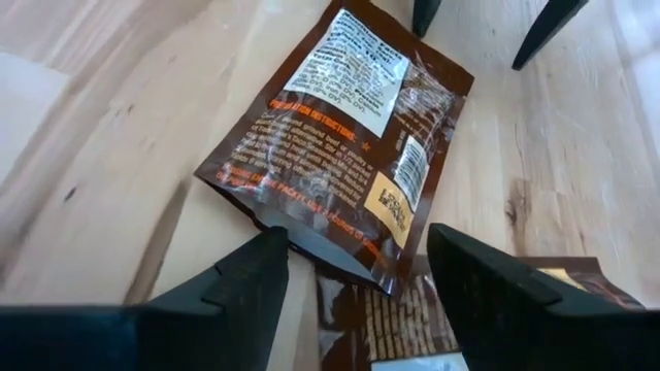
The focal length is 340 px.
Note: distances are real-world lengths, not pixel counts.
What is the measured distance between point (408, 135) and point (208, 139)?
0.231 feet

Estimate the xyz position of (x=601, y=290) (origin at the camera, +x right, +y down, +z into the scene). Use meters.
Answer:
(0.102, 0.040, 0.124)

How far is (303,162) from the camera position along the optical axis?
0.100 m

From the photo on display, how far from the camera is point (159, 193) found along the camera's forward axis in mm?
98

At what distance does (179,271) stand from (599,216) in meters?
0.204

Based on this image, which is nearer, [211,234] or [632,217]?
[211,234]

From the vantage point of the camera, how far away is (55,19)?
0.103 meters

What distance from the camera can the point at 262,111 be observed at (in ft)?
0.361

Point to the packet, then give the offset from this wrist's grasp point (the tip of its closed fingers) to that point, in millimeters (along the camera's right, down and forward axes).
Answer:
[340, 134], offset (-7, -34, -1)

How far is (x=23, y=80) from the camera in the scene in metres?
0.094

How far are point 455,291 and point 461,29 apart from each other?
0.157 meters

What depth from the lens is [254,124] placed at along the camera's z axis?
4.23 inches

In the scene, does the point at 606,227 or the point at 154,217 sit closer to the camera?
the point at 154,217

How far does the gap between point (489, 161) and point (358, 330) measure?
103 millimetres

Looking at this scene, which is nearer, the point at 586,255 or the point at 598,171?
the point at 586,255

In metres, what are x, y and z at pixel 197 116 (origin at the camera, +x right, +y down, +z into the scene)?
(-0.044, -0.022, 0.110)

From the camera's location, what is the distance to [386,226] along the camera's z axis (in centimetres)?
10.5

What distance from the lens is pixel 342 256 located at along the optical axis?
0.098m
